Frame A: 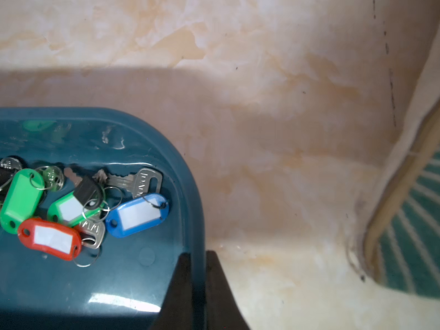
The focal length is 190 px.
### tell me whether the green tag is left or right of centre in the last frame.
left

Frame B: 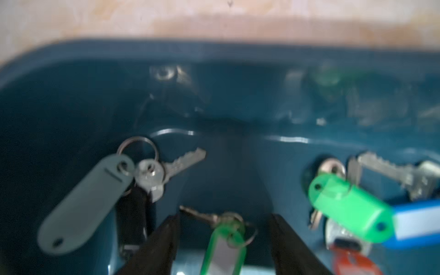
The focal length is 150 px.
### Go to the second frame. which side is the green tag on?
right

